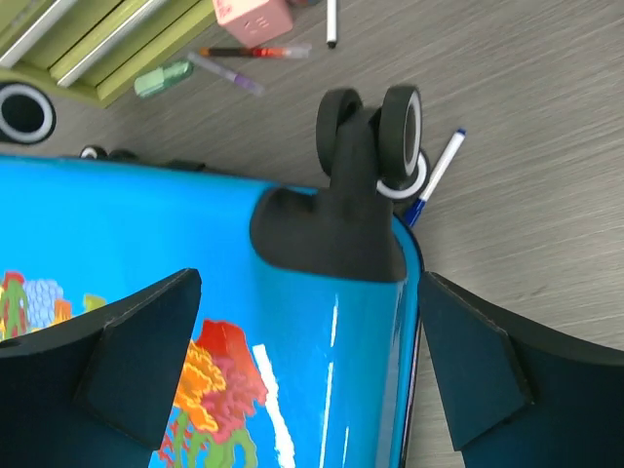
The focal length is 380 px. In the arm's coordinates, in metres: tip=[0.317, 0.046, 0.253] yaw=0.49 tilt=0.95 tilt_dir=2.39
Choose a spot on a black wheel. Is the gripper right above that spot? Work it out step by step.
Black wheel: at (402, 111)
Spot straight below the gripper: (333, 273)
Gap right in the picture ≈ 0.025 m
Gap up in the picture ≈ 0.082 m
Picture right, in the arm's axes = (cos(yaw), sin(yaw)) = (cos(0.49), sin(0.49)) = (0.882, 0.471)
Picture up, in the arm's axes = (-sin(yaw), cos(yaw)) = (-0.471, 0.882)
Move = gap right * picture right + gap up * picture up = 0.025 * (0.882, 0.471) + 0.082 * (-0.471, 0.882) = (-0.017, 0.084) m
New position = tip + move = (0.317, 0.046) + (-0.017, 0.084) = (0.300, 0.130) m
Distance to move = sqrt((-0.017)^2 + 0.084^2) = 0.086 m
Lined up (within 0.02 m)? 0.086 >= 0.02, so no
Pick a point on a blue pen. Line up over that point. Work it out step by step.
Blue pen: at (458, 136)
Spot straight below the gripper: (333, 273)
Gap right in the picture ≈ 0.042 m
Gap up in the picture ≈ 0.108 m
Picture right, in the arm's axes = (cos(yaw), sin(yaw)) = (cos(0.49), sin(0.49)) = (0.882, 0.471)
Picture up, in the arm's axes = (-sin(yaw), cos(yaw)) = (-0.471, 0.882)
Move = gap right * picture right + gap up * picture up = 0.042 * (0.882, 0.471) + 0.108 * (-0.471, 0.882) = (-0.014, 0.115) m
New position = tip + move = (0.317, 0.046) + (-0.014, 0.115) = (0.303, 0.161) m
Distance to move = sqrt((-0.014)^2 + 0.115^2) = 0.116 m
Already lined up (within 0.02 m)? 0.116 >= 0.02, so no
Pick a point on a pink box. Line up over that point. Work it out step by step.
Pink box: at (254, 21)
Spot straight below the gripper: (333, 273)
Gap right in the picture ≈ -0.146 m
Gap up in the picture ≈ 0.230 m
Picture right, in the arm's axes = (cos(yaw), sin(yaw)) = (cos(0.49), sin(0.49)) = (0.882, 0.471)
Picture up, in the arm's axes = (-sin(yaw), cos(yaw)) = (-0.471, 0.882)
Move = gap right * picture right + gap up * picture up = -0.146 * (0.882, 0.471) + 0.230 * (-0.471, 0.882) = (-0.237, 0.134) m
New position = tip + move = (0.317, 0.046) + (-0.237, 0.134) = (0.080, 0.180) m
Distance to move = sqrt((-0.237)^2 + 0.134^2) = 0.272 m
Already lined up (within 0.02 m)? 0.272 >= 0.02, so no
